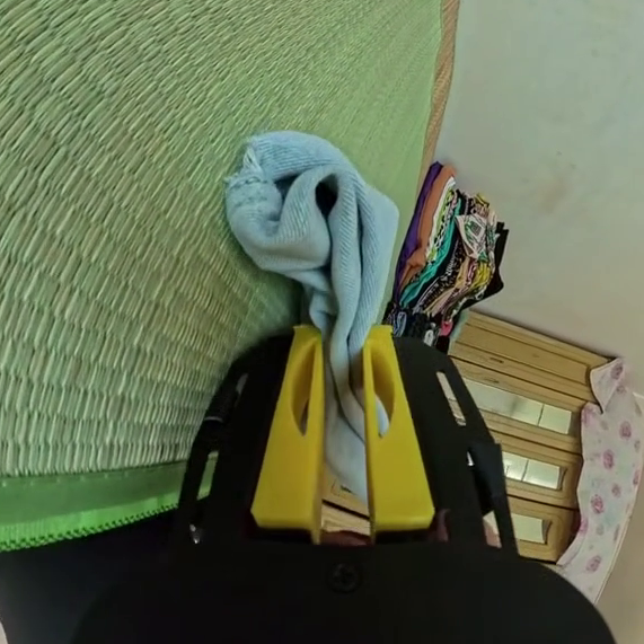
| the surface at (165, 494) depth from viewpoint | 0.14 m |
| 3D dist the surface at (547, 326) to the surface at (534, 543) | 1.69 m |
| depth of the surface at (534, 543) | 1.68 m |
| range to the surface at (548, 226) | 1.29 m |
| the surface at (547, 326)/the surface at (514, 219) closer to camera | the surface at (514, 219) |
